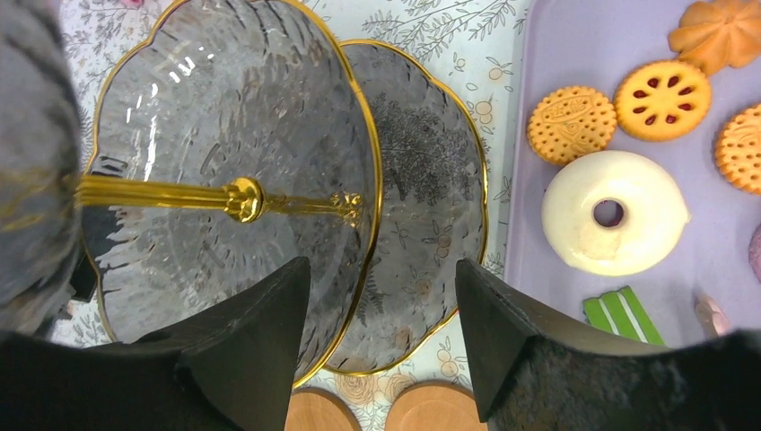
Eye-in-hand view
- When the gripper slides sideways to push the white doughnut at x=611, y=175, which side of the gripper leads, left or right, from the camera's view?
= right
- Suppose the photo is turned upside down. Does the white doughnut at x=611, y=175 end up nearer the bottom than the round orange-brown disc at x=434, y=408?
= yes
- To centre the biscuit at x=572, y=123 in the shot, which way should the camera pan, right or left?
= right
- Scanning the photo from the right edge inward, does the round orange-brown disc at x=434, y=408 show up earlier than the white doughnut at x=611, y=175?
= no
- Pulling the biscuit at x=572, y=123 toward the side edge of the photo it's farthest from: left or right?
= left
